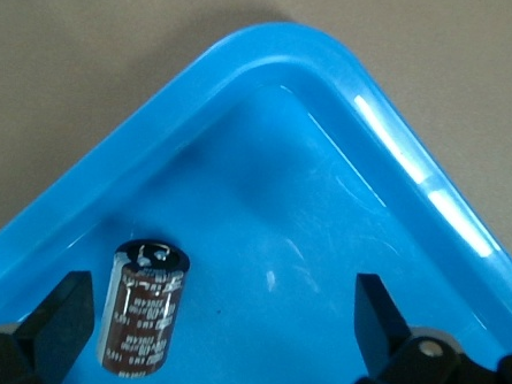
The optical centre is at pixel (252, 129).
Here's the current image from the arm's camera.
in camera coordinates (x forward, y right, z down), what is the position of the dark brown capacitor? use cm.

(16.8, -4.1, 6.8)

